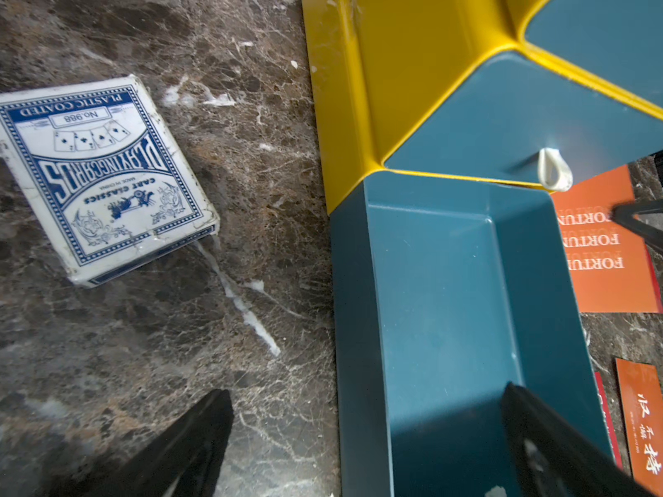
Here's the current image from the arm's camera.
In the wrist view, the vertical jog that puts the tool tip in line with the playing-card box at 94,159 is 6 centimeters up.
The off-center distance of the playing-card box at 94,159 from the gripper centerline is 13 centimeters to the left.
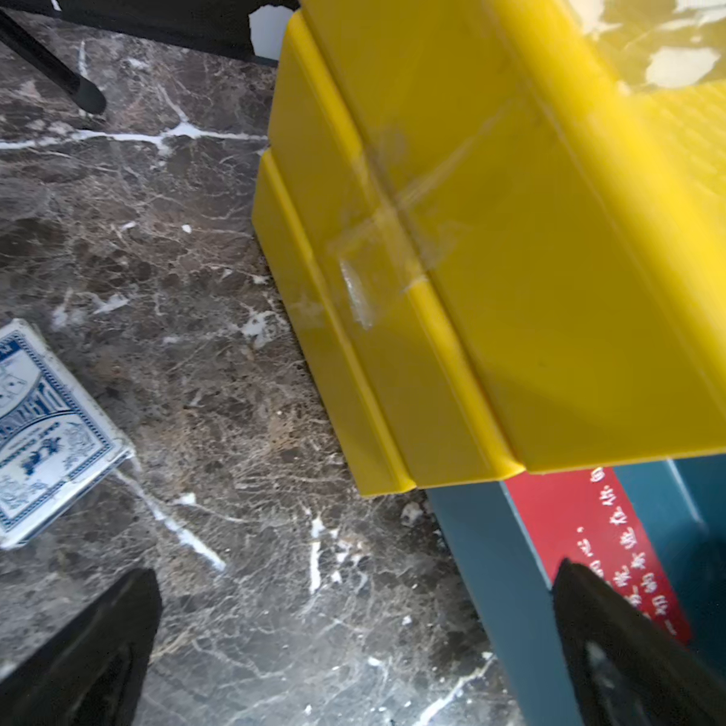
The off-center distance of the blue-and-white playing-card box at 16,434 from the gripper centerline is 17 centimeters to the left.
